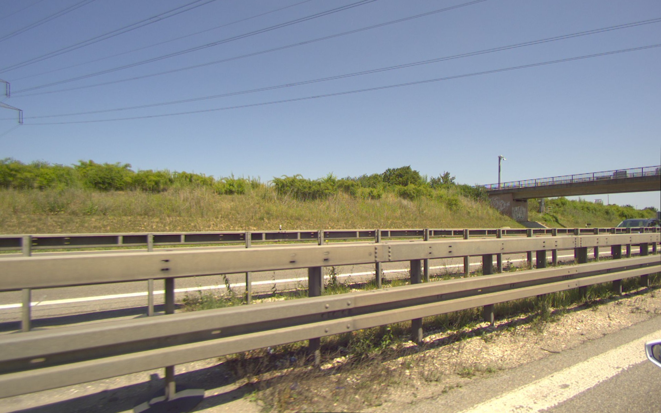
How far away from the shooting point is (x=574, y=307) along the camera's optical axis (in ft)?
18.3

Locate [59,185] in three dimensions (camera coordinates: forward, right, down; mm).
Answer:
(24419, -19714, -1607)

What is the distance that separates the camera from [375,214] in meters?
37.0

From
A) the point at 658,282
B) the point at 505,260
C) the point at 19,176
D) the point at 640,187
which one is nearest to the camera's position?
the point at 658,282

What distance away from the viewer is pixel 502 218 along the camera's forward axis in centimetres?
4891

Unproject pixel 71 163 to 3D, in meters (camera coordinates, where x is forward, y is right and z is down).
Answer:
(27.95, -21.56, -3.60)

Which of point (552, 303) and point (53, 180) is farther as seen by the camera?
point (53, 180)

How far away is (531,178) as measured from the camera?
162ft

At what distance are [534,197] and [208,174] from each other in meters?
53.2

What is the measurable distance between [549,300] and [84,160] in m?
33.4

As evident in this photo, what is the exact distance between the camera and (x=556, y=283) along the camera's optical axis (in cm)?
484

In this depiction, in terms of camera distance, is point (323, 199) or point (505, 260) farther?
point (323, 199)

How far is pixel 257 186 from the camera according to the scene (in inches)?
1391

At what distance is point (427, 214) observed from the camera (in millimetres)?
41505

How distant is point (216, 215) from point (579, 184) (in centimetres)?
4536

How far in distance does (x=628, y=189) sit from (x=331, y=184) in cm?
3720

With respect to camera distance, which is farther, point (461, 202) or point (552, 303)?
point (461, 202)

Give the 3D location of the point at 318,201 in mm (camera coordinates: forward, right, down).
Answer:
(36206, -1508, -801)

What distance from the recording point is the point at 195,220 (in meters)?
26.7

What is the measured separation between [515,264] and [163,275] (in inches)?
337

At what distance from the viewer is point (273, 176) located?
3611 centimetres

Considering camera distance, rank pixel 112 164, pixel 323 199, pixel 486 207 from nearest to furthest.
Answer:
pixel 112 164
pixel 323 199
pixel 486 207

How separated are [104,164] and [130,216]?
20.2 ft
